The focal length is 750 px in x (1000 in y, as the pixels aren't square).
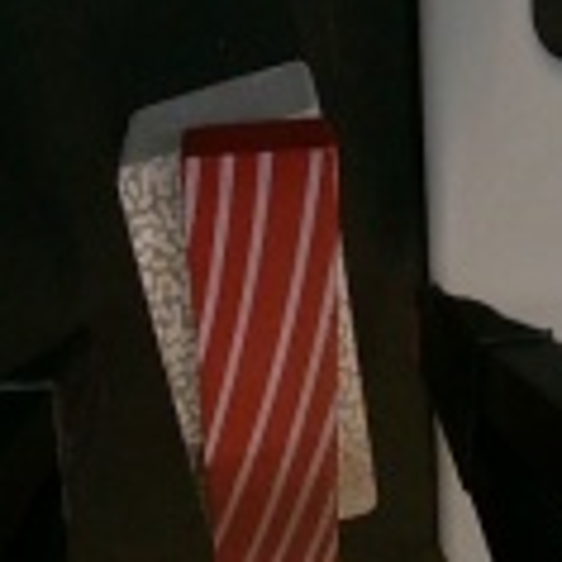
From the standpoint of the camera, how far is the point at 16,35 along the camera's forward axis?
0.127 meters

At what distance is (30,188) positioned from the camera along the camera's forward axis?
0.138 m

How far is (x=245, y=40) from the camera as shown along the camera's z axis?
129 millimetres

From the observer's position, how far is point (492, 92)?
0.135 m

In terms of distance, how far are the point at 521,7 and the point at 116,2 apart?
0.070 metres

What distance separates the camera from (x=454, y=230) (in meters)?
0.145

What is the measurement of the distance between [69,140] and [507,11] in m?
0.080

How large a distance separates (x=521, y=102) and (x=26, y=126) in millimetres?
90

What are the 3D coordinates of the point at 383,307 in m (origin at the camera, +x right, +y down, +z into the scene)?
(0.020, 0.004, 0.152)

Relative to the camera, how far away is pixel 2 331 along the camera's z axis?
0.491ft

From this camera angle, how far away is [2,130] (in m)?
0.134

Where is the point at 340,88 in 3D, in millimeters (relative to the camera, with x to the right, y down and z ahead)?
(11, -26, 134)

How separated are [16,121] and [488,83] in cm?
8.5

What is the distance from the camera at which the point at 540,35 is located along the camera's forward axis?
0.134 metres

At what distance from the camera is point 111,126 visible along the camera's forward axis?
0.439ft

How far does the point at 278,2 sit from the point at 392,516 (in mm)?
92

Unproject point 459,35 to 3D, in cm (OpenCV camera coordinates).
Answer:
(3.1, -3.2, 13.1)

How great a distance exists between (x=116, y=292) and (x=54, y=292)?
0.040 feet
